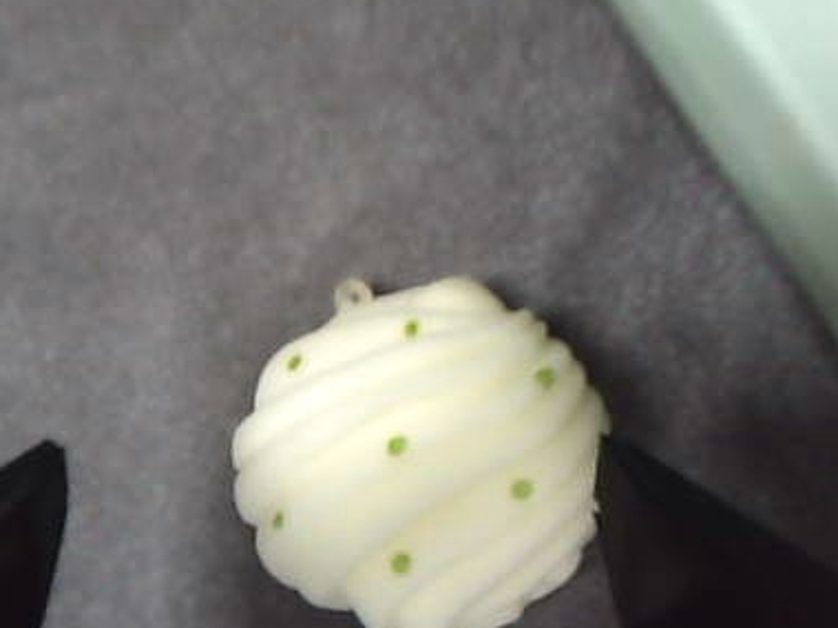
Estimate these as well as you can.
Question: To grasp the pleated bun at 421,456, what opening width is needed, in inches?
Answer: 2.1 in

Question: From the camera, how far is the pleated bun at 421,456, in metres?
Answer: 0.139 m

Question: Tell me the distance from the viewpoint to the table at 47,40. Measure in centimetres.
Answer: 18.1 cm

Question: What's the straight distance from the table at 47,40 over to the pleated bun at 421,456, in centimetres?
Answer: 10.1 cm

